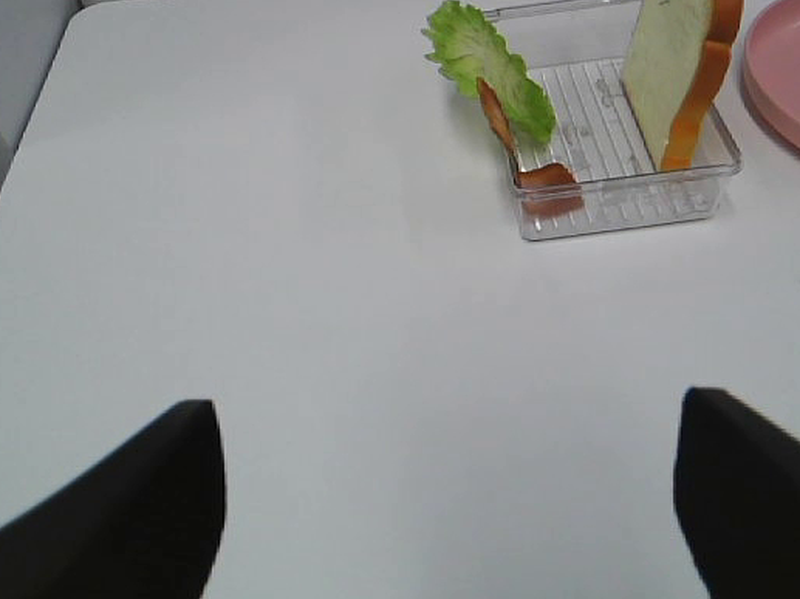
| TCP lateral offset to the bread | right by 147mm |
| TCP advance needed to reach the bread | 363mm |
| sideways and up-down fingertip shift to the lettuce | right by 23mm, up by 16mm |
| the lettuce along-axis offset from the fingertips | 421mm |
